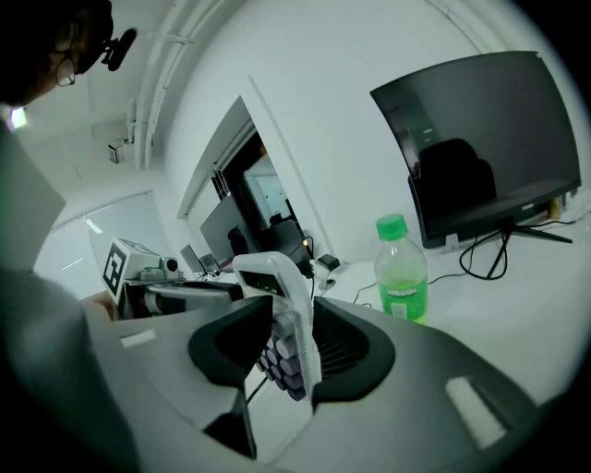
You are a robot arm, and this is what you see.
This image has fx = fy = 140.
estimated depth of point column 208, row 232 - 32.7in
camera-to-point column 270, row 212 distance - 41.2in
line length point column 230, row 231 to point column 236, row 319 - 25.7in
farthest of point column 230, row 231 and point column 353, row 153 - point column 230, row 231
